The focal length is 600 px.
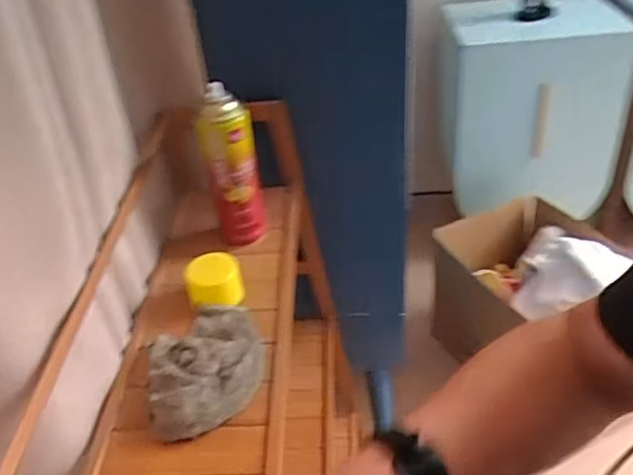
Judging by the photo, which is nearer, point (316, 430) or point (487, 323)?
point (316, 430)

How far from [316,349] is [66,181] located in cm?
72.3

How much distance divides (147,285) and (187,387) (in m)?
0.24

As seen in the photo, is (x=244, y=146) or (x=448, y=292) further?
(x=448, y=292)

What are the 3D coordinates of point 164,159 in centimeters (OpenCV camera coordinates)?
(-25.7, -13.1, 100.3)

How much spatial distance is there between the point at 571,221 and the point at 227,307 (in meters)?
1.74

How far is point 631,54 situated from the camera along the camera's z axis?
2371 mm

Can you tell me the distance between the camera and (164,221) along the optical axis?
3.719ft

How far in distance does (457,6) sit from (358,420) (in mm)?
1595

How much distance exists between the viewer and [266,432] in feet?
2.15

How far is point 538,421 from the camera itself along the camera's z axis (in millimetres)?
429

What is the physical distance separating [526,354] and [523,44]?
1909 mm

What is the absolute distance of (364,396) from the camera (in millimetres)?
1464

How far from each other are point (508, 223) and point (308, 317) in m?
1.04

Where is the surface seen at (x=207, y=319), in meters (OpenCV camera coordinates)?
(-0.143, 0.108, 0.780)

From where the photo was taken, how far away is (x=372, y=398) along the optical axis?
148.9 centimetres

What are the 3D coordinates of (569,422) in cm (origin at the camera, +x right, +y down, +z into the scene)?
(18.4, 13.4, 43.4)

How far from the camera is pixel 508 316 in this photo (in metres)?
1.61

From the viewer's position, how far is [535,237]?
2077 millimetres

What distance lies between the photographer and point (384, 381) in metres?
1.49

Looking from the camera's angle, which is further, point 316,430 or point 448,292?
point 448,292

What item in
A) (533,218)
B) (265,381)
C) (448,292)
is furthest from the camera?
(533,218)

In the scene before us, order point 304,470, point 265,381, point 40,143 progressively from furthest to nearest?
point 304,470, point 265,381, point 40,143
